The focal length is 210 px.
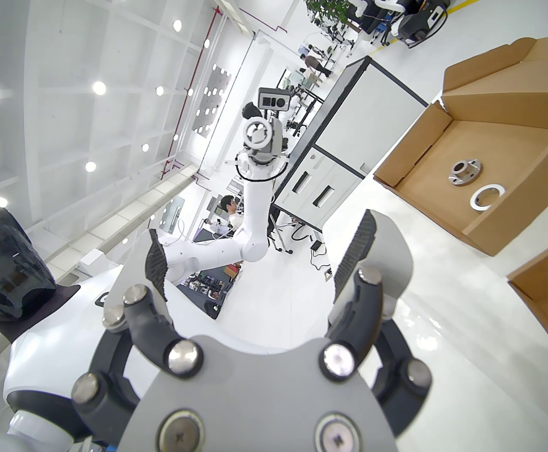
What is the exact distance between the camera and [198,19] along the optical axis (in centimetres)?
474.3

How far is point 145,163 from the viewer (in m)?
5.67

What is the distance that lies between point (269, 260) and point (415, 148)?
11.257 ft

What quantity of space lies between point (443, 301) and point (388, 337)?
0.33m

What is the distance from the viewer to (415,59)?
2.19 meters

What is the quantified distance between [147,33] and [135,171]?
3.17 metres

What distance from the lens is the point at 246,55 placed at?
5311mm

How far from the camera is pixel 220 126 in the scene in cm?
602.4

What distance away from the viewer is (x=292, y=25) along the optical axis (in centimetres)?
469.4

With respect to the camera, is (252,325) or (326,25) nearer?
(252,325)

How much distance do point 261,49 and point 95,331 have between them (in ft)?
22.32

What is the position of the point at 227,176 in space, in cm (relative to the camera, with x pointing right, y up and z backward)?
(-108.1, 126.4, -625.3)

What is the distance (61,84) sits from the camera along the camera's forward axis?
2856 mm

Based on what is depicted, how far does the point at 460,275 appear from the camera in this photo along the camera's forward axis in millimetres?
292

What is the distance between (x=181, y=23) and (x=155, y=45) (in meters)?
0.92

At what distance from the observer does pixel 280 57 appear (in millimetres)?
5314

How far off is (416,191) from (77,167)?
5.29 metres

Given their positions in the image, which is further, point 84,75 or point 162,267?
point 84,75

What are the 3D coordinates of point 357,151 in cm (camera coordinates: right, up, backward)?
(42.1, 29.8, -89.3)

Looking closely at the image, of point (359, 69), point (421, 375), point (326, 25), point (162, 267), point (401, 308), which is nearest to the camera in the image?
point (421, 375)

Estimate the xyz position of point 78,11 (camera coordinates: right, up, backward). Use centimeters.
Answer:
(-251.8, 286.9, -250.1)

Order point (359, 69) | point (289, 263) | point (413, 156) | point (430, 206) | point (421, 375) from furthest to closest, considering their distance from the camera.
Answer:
point (289, 263), point (359, 69), point (413, 156), point (430, 206), point (421, 375)

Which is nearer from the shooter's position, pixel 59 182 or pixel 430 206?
pixel 430 206
